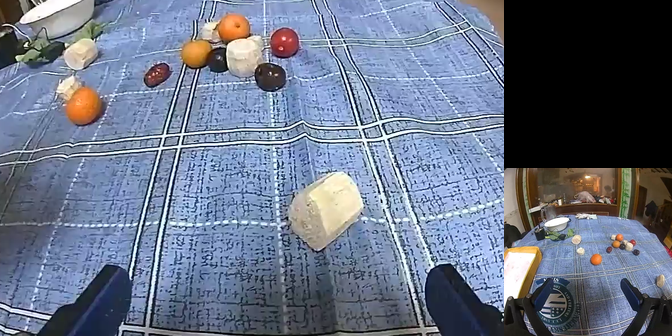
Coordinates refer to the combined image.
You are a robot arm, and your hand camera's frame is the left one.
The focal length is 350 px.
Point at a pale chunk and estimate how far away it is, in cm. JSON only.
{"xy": [327, 210], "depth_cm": 17.7}
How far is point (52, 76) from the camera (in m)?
0.36
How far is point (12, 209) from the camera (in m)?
0.22
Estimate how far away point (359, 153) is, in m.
0.24
